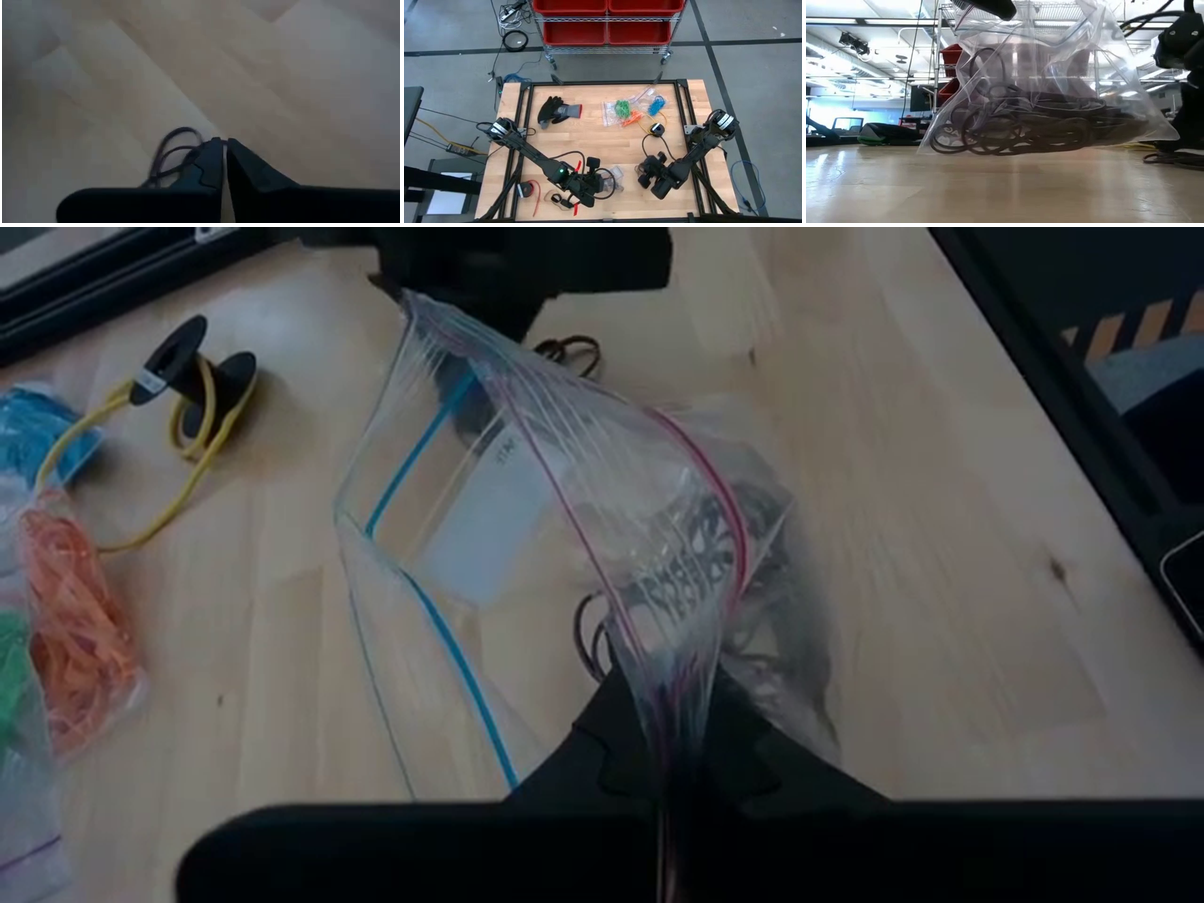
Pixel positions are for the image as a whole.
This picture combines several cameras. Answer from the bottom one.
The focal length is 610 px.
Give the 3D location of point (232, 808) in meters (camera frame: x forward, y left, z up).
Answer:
(0.274, 0.170, -0.108)

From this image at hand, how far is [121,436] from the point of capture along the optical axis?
1.364ft

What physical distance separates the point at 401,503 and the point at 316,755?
0.127m

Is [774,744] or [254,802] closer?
[774,744]

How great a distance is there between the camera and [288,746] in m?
0.278

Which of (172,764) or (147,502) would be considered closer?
(172,764)

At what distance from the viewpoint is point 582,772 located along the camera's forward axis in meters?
0.063

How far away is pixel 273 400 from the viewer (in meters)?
0.380

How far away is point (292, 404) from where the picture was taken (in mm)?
372

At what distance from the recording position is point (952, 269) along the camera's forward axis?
270 mm

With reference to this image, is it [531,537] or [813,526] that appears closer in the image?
[813,526]

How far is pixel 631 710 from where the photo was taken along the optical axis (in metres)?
0.080

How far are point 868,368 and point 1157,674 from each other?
0.504 feet

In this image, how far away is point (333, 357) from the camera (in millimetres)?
378

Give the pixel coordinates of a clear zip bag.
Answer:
(546, 509)

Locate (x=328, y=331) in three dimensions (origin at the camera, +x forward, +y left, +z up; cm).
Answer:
(39.1, 17.9, 15.5)

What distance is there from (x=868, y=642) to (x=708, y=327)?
0.171m

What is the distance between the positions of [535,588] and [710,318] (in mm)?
159
